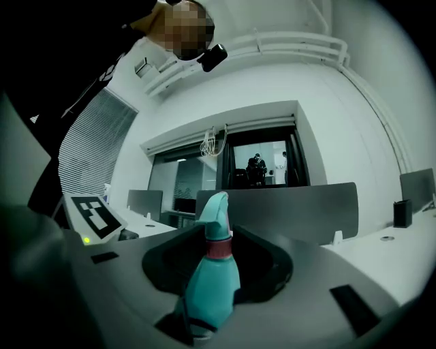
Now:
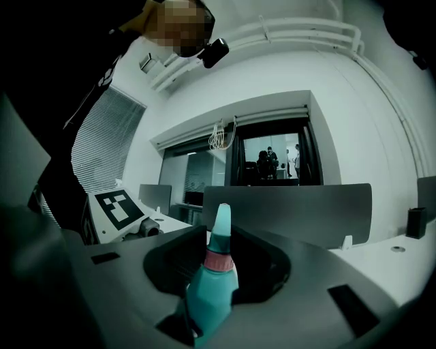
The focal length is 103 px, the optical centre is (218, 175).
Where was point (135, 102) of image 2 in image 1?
[128, 106]
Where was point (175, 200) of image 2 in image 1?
[164, 207]
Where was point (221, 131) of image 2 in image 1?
[212, 138]
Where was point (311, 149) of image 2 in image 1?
[298, 155]
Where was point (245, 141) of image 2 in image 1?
[235, 148]
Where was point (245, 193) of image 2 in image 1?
[238, 196]
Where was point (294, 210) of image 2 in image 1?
[285, 210]
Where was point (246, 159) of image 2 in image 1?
[236, 166]
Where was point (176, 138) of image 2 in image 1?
[167, 143]
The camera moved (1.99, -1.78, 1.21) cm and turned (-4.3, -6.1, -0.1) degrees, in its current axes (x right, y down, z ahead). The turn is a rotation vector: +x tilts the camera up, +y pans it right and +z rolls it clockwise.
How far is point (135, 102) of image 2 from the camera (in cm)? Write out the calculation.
Same point in image 1: (128, 106)
Lens distortion: too large to triangulate
Estimated depth ~ 123.4 cm
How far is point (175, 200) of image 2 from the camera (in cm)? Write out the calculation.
Same point in image 1: (164, 207)
Lens distortion: too large to triangulate
Estimated depth ~ 165.7 cm
